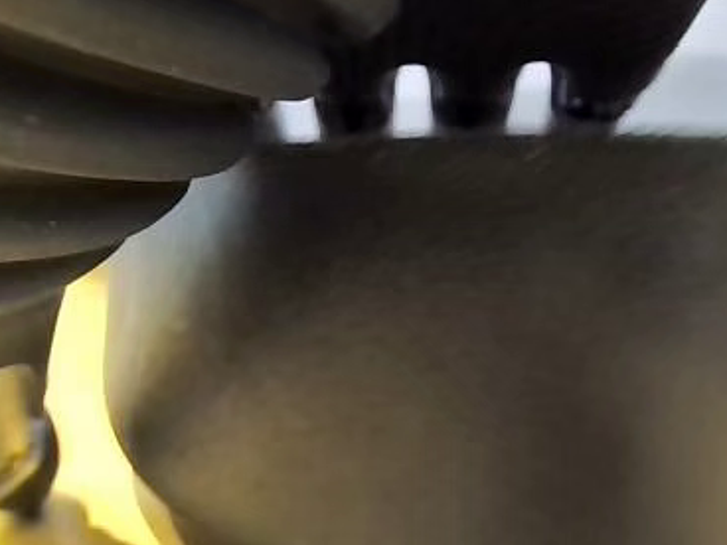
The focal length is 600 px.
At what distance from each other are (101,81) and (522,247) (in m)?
0.039

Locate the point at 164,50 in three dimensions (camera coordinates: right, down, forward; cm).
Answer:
(-1.4, -1.6, 4.4)

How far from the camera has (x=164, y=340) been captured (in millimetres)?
79

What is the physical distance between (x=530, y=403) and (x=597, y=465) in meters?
0.011

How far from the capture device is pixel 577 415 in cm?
6.3

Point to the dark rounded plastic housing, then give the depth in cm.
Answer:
(554, 403), 6.3 cm

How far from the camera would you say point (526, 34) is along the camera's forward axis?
64mm

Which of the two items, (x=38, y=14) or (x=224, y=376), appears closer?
(x=38, y=14)

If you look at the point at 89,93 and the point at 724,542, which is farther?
the point at 724,542

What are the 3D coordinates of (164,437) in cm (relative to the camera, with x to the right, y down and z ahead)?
(-2.7, 2.3, 8.2)

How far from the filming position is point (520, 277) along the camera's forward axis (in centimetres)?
5.9

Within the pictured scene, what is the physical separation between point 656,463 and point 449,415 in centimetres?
2.3

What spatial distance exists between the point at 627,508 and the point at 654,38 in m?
0.053

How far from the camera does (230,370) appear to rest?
7.1 centimetres

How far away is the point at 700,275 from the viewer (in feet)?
0.184

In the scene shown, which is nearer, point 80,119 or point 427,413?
point 80,119

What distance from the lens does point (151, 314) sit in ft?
0.264

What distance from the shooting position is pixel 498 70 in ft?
0.230
